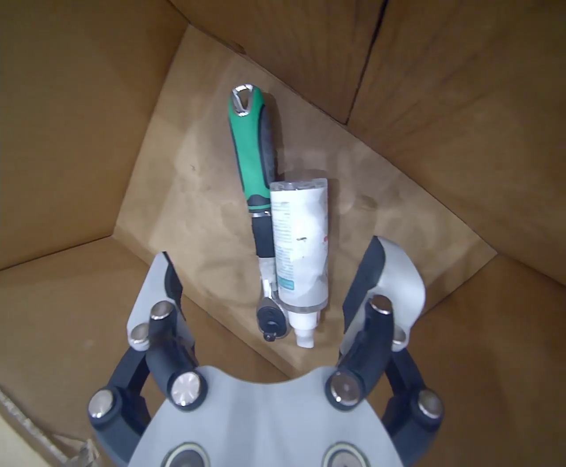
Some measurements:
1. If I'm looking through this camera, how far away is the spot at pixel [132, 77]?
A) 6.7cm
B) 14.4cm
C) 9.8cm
B
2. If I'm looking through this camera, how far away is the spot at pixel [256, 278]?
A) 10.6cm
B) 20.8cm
B
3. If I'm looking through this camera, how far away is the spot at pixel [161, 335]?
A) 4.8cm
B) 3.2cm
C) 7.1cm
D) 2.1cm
C
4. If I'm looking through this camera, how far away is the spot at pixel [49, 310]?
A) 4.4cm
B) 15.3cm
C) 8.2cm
B
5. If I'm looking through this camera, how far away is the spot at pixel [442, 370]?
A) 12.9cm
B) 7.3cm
A
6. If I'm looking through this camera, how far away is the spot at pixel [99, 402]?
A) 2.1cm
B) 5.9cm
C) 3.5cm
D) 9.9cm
B
